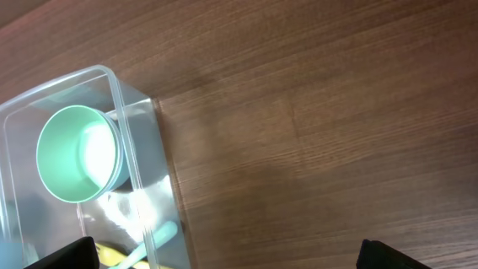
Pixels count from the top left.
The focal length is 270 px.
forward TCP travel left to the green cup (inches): 10.6
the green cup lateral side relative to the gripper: left
